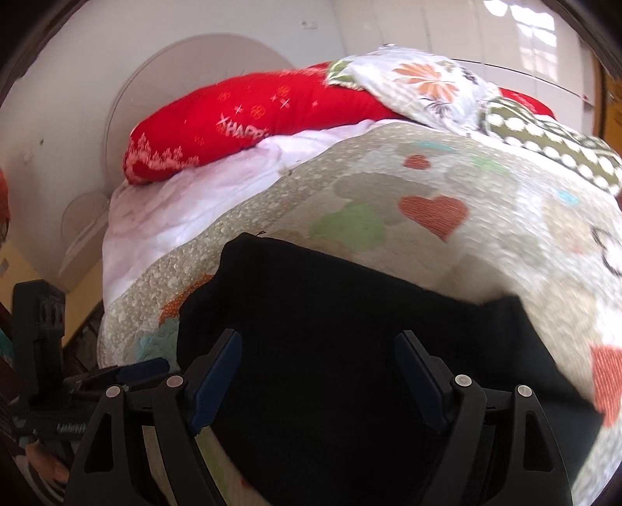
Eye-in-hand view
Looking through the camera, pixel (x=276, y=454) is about 12.4 centimeters away.
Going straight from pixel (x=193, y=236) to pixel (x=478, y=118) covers 71.2 centimeters.
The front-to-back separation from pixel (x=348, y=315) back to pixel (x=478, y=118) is 24.4 centimeters.
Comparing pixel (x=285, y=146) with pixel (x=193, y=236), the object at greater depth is pixel (x=285, y=146).
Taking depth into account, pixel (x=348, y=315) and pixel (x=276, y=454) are 11.6 centimeters apart.
